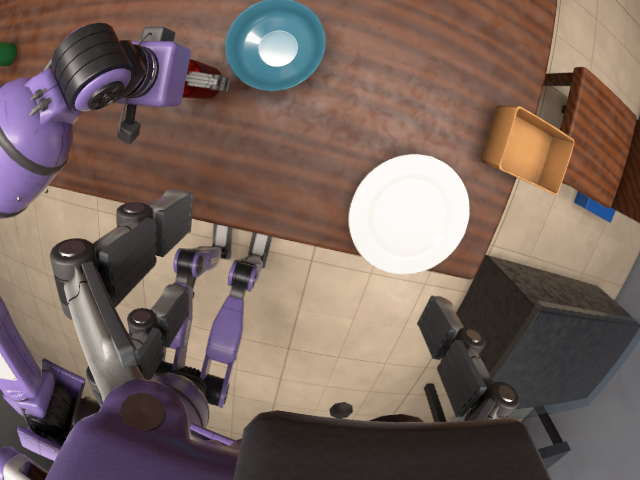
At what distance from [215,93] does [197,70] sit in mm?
105

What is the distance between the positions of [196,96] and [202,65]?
2.17 inches

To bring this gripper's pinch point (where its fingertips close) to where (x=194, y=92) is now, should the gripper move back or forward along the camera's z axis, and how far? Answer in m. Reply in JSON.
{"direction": "forward", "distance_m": 0.257}

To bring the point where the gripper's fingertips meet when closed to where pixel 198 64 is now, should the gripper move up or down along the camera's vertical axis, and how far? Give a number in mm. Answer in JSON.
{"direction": "up", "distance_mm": 300}

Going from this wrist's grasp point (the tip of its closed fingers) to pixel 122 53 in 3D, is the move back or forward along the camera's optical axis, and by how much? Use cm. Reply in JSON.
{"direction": "forward", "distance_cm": 4.0}

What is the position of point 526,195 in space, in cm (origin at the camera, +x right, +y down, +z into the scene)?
(113.1, -24.4, 136.8)

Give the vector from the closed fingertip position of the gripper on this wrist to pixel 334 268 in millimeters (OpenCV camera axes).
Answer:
(80, 122, 1393)

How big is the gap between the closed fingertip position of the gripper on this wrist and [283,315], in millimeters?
1587

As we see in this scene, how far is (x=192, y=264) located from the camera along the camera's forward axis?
38.17 inches

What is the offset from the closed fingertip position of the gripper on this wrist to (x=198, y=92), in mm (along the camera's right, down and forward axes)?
(-192, -263, 268)

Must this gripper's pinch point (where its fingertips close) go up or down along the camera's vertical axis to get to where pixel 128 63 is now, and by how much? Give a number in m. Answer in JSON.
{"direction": "up", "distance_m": 0.182}

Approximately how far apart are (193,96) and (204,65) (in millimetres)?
56

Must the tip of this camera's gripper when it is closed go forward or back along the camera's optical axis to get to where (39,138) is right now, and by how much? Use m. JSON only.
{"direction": "forward", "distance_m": 0.020}

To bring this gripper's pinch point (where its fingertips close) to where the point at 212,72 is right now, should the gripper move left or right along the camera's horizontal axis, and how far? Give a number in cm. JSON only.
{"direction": "left", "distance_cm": 18.0}

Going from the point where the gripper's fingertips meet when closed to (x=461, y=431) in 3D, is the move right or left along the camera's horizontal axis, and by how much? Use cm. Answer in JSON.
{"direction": "right", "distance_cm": 1.9}

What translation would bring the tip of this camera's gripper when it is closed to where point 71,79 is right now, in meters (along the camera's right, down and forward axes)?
(-0.204, -0.160, 0.014)

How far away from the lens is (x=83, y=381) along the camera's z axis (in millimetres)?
447

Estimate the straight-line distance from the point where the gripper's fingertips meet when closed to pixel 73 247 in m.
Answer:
0.111

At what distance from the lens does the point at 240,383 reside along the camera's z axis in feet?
6.366

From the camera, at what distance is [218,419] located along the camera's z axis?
217.1 centimetres
